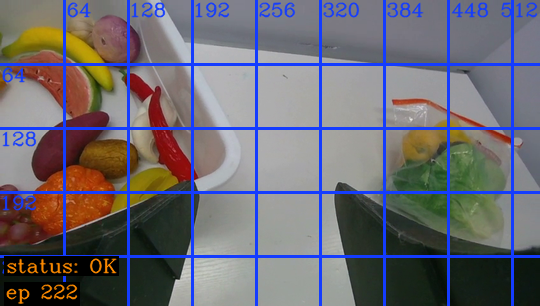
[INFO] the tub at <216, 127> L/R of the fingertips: left
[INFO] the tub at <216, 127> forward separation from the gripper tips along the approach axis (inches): 5.1
